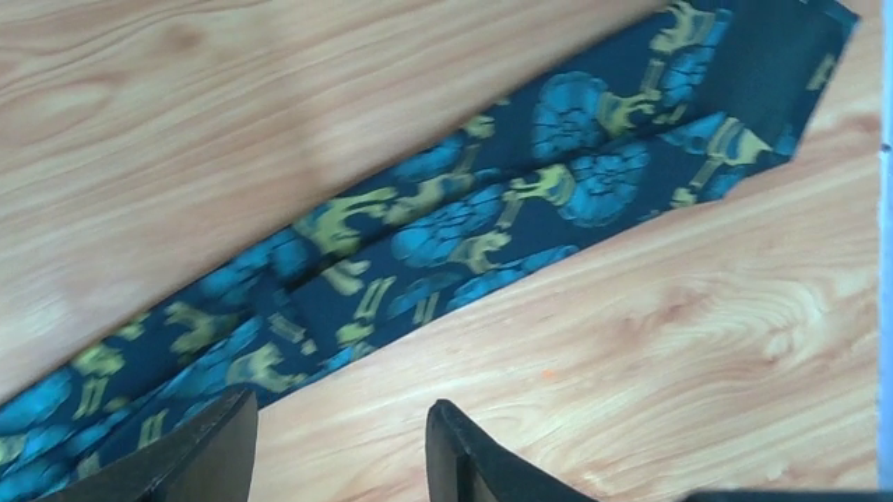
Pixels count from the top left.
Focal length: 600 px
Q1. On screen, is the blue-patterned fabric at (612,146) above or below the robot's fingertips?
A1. Above.

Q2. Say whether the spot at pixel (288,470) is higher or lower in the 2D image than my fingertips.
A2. Lower.

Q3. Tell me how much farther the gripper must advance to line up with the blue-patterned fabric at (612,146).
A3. 11.9 cm.

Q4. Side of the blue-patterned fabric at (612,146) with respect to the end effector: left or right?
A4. Right.

